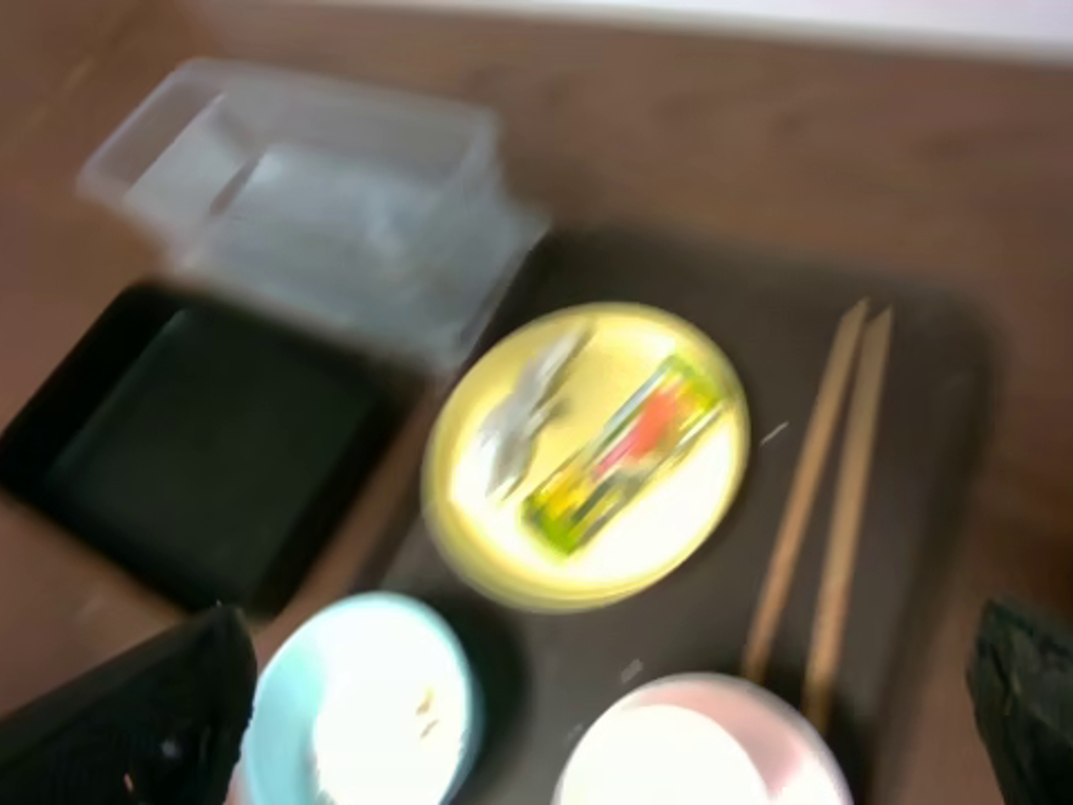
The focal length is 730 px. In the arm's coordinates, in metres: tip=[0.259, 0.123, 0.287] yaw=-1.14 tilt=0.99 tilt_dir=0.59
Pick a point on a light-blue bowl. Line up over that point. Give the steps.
Light-blue bowl: pixel (387, 622)
Going straight down, the gripper lands at: (733, 774)
Gap right in the picture ~ -0.177 m
Gap up in the picture ~ 0.076 m
Picture right, in the arm's axes = (cos(yaw), sin(yaw)) = (cos(-1.14), sin(-1.14)) = (0.418, -0.909)
Picture up, in the arm's axes = (-sin(yaw), cos(yaw)) = (0.909, 0.418)
Move = gap right * picture right + gap up * picture up = -0.177 * (0.418, -0.909) + 0.076 * (0.909, 0.418) = (-0.005, 0.193) m
Target = tip + move = (0.259, 0.123) + (-0.005, 0.193) = (0.254, 0.316) m
Length of the move = sqrt((-0.005)**2 + 0.193**2) = 0.193 m
Lined up before the move (within 0.02 m)? 0.193 >= 0.02, so no
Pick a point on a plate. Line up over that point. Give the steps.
Plate: pixel (640, 546)
Going straight down, the gripper lands at: (733, 774)
Gap right in the picture ~ -0.047 m
Gap up in the picture ~ 0.117 m
Picture right, in the arm's axes = (cos(yaw), sin(yaw)) = (cos(-1.14), sin(-1.14)) = (0.418, -0.909)
Picture up, in the arm's axes = (-sin(yaw), cos(yaw)) = (0.909, 0.418)
Move = gap right * picture right + gap up * picture up = -0.047 * (0.418, -0.909) + 0.117 * (0.909, 0.418) = (0.087, 0.092) m
Target = tip + move = (0.259, 0.123) + (0.087, 0.092) = (0.346, 0.215) m
Length of the move = sqrt(0.087**2 + 0.092**2) = 0.127 m
Lined up before the move (within 0.02 m)? 0.127 >= 0.02, so no
